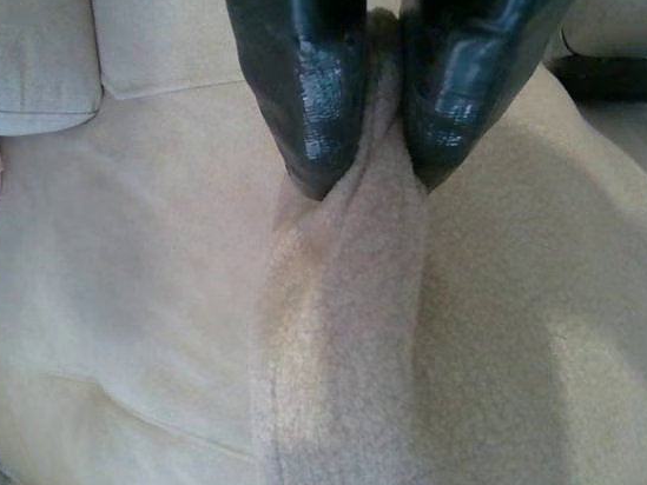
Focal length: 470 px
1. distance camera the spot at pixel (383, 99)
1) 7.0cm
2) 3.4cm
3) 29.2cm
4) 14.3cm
1)
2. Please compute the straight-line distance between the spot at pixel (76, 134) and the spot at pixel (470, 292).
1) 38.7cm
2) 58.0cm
1)
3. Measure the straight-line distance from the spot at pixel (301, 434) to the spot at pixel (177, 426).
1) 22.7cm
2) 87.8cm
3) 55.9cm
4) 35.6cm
4)
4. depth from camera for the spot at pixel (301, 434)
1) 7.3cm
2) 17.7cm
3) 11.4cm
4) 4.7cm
1)
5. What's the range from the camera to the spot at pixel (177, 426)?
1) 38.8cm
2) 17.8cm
1)
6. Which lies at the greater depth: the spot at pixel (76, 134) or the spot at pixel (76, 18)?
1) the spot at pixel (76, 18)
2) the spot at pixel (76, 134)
2)
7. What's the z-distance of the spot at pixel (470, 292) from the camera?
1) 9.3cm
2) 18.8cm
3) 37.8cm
1)
